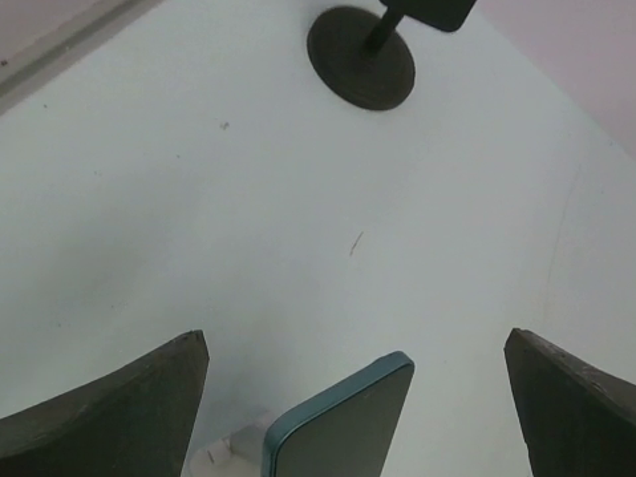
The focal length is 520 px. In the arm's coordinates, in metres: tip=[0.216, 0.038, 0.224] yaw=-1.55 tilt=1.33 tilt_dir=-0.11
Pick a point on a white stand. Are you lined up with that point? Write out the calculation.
White stand: pixel (227, 467)
Going straight down, the gripper lands at: (202, 426)
Offset right in the picture ≈ 0.018 m
Offset up in the picture ≈ -0.023 m
Picture right, in the arm's axes = (cos(yaw), sin(yaw)) = (cos(-1.55), sin(-1.55)) = (0.021, -1.000)
Picture up, in the arm's axes = (-sin(yaw), cos(yaw)) = (1.000, 0.021)
Move = offset right · picture right + offset up · picture up = 0.018 · (0.021, -1.000) + (-0.023) · (1.000, 0.021) = (-0.023, -0.018) m
Target = tip + move = (0.216, 0.038) + (-0.023, -0.018) = (0.193, 0.020) m
Distance to move = √((-0.023)² + (-0.018)²) = 0.029 m
Lined up (within 0.02 m)? 0.029 ≥ 0.02, so no
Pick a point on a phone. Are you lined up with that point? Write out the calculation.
Phone: pixel (324, 451)
Going straight down, the gripper lands at: (202, 426)
Offset right in the picture ≈ 0.022 m
Offset up in the picture ≈ -0.025 m
Picture right, in the arm's axes = (cos(yaw), sin(yaw)) = (cos(-1.55), sin(-1.55)) = (0.021, -1.000)
Picture up, in the arm's axes = (-sin(yaw), cos(yaw)) = (1.000, 0.021)
Move = offset right · picture right + offset up · picture up = 0.022 · (0.021, -1.000) + (-0.025) · (1.000, 0.021) = (-0.025, -0.023) m
Target = tip + move = (0.216, 0.038) + (-0.025, -0.023) = (0.191, 0.015) m
Distance to move = √((-0.025)² + (-0.023)²) = 0.034 m
Lined up (within 0.02 m)? 0.034 ≥ 0.02, so no
